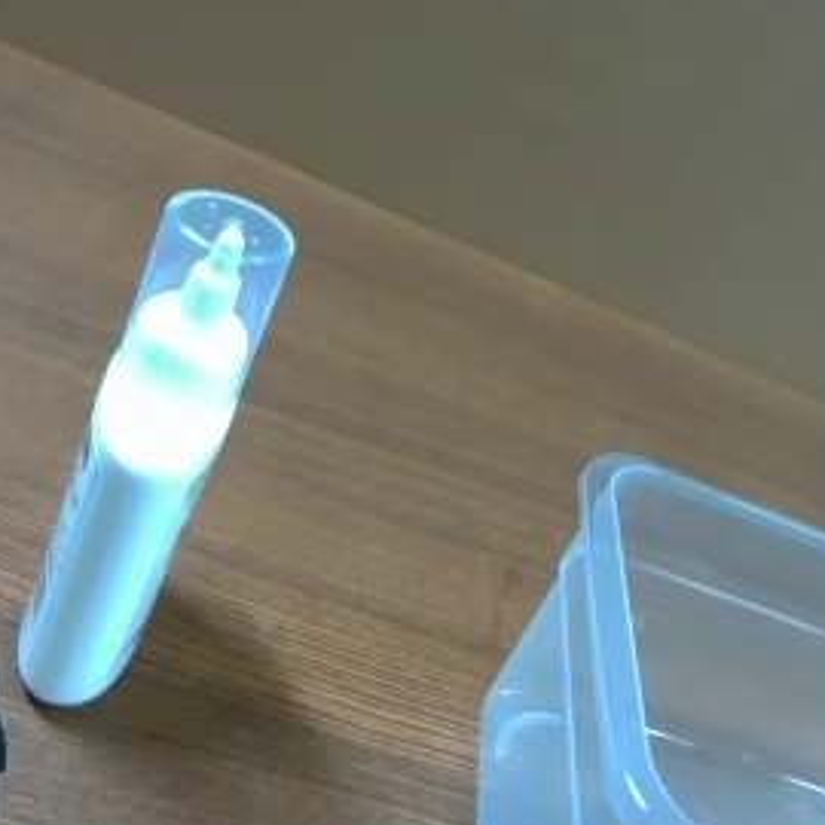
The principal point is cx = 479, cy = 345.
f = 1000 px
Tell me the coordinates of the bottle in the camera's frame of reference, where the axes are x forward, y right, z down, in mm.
216, -70, 24
